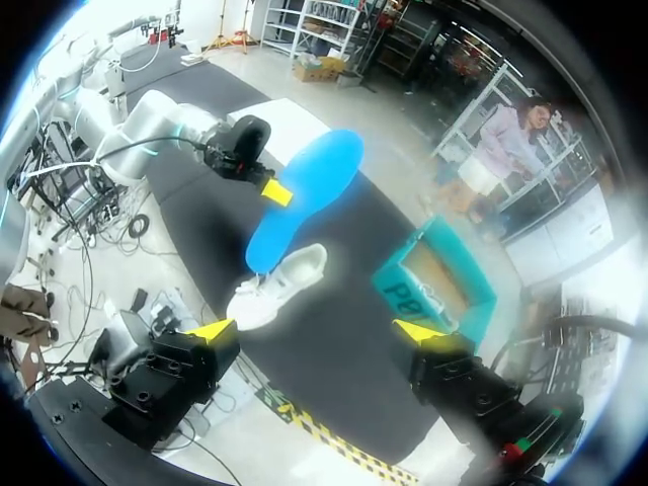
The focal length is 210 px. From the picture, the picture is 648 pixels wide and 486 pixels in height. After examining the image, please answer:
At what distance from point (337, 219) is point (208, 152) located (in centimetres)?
46.7

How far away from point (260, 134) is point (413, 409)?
0.839m

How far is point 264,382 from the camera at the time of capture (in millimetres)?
1044

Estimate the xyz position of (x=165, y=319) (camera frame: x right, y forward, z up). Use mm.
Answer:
(-841, 914, -410)

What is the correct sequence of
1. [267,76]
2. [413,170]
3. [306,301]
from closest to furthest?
[306,301]
[413,170]
[267,76]

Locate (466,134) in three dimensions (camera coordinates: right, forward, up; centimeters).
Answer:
(185.6, 191.6, 138.6)

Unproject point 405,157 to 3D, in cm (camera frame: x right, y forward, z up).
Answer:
(106.4, 227.6, 106.2)

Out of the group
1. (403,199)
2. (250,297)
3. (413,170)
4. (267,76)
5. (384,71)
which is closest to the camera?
(250,297)

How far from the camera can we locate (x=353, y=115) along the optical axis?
239.9cm

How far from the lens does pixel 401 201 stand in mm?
1938

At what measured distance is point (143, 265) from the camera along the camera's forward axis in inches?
43.27

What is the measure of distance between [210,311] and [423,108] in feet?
15.336

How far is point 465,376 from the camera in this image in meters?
0.050

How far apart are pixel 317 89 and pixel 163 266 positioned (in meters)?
2.955

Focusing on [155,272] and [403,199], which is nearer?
[155,272]

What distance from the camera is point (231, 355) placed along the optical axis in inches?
3.70

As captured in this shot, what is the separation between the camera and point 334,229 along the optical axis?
67.0 cm

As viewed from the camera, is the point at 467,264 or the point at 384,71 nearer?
the point at 467,264

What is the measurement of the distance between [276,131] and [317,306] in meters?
0.585

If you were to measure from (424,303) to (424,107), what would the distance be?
14.798 ft

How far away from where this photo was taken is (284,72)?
261.4cm

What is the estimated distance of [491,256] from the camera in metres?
2.012
